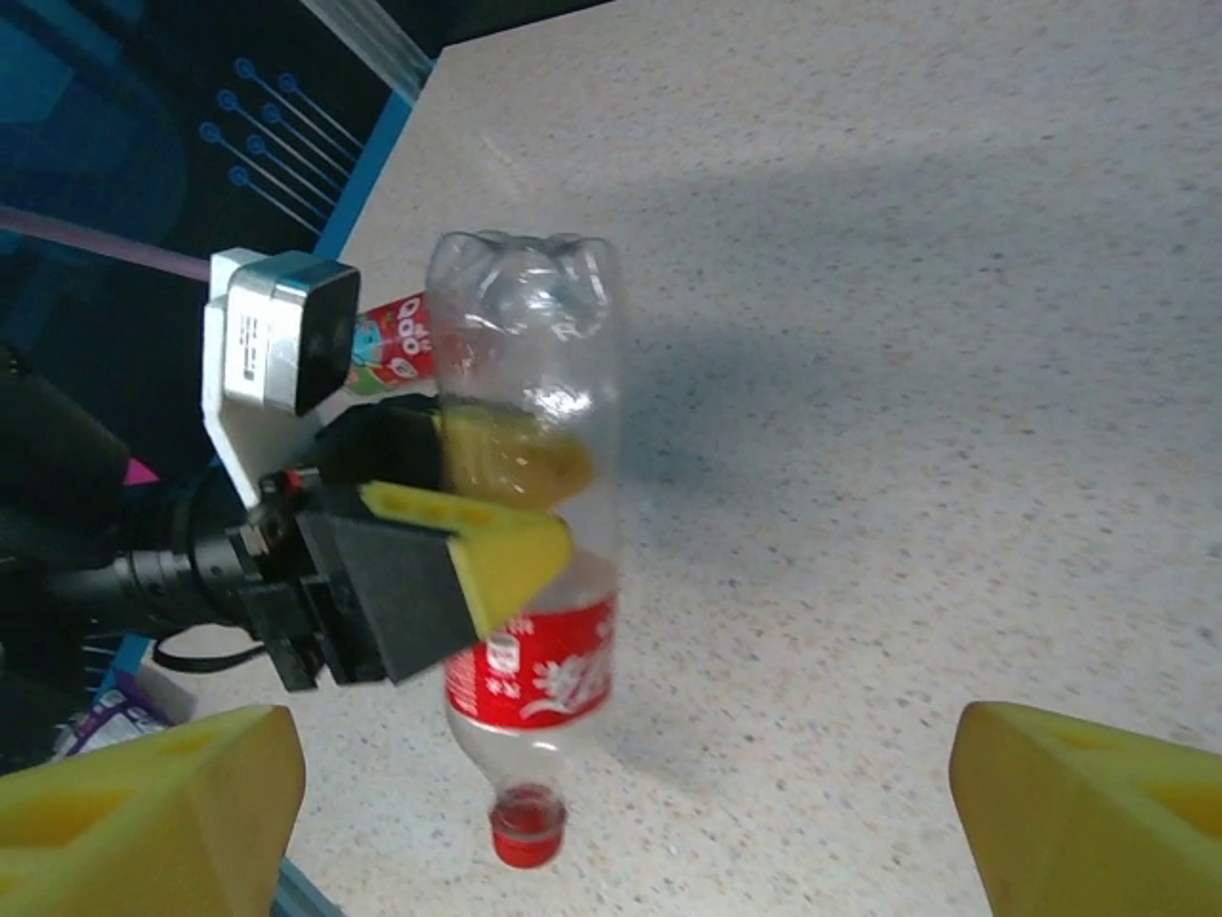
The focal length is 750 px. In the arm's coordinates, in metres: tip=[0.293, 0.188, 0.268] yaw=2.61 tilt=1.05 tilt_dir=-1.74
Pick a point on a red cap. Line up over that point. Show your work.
Red cap: pixel (527, 812)
Going straight down, the gripper lands at: (971, 819)
Offset right in the image ≈ -0.144 m
Offset up in the image ≈ 0.004 m
Image right, in the arm's axes = (cos(yaw), sin(yaw)) = (cos(2.61), sin(2.61)) = (-0.862, 0.507)
Image up, in the arm's axes = (-sin(yaw), cos(yaw)) = (-0.507, -0.862)
Move = offset right · image right + offset up · image up = -0.144 · (-0.862, 0.507) + 0.004 · (-0.507, -0.862) = (0.122, -0.076) m
New position = tip + move = (0.293, 0.188) + (0.122, -0.076) = (0.415, 0.112) m
Length of the move = √(0.122² + (-0.076)²) = 0.144 m
Lined up to begin with (within 0.02 m)? 0.144 ≥ 0.02, so no
